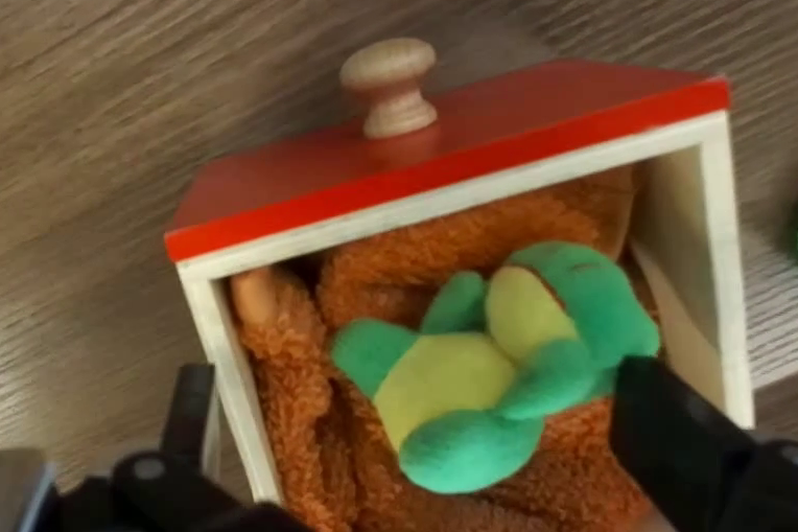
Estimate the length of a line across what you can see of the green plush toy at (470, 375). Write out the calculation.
Real size ≈ 5.8 cm
Opposite edges: (384, 427), (628, 281)
Size in the image = √((628 − 384)² + (427 − 281)²) = 284 px
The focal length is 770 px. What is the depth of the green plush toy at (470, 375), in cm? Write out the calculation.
Depth = focal length × real size / size in the image = 770 × 5.8 / 284 = 15.7 cm
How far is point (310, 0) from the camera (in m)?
0.224
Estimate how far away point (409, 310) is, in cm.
19.0
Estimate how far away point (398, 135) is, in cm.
18.6
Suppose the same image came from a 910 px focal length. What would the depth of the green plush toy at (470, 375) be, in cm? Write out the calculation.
Depth = focal length × real size / size in the image = 910 × 5.8 / 284 = 18.6 cm
